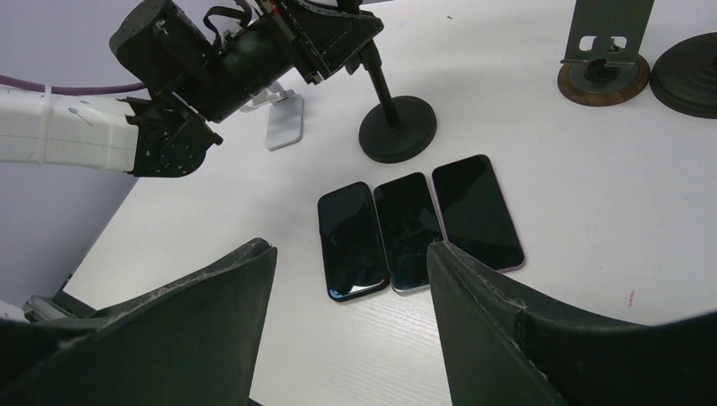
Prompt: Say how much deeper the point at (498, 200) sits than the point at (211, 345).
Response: Estimated 31.9 centimetres.

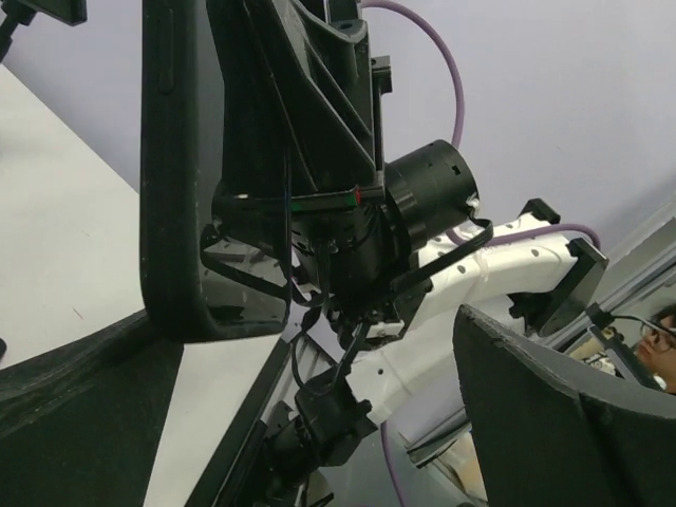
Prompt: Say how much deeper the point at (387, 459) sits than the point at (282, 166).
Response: Estimated 58.1 centimetres.

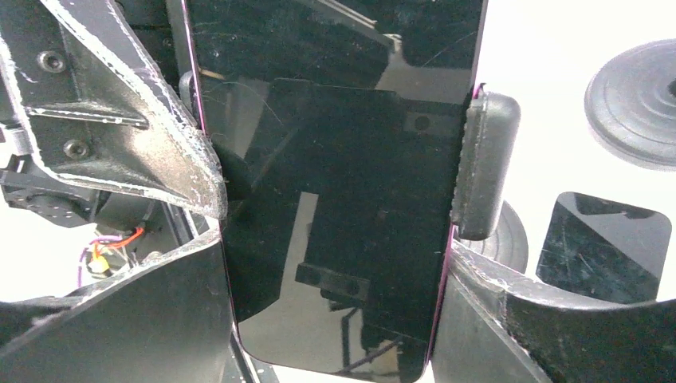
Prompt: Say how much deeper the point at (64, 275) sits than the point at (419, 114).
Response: Estimated 37.4 centimetres.

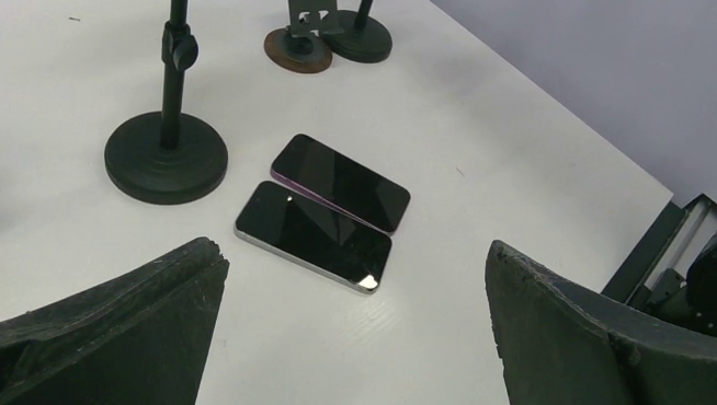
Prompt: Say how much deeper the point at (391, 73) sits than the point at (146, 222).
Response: Estimated 25.5 centimetres.

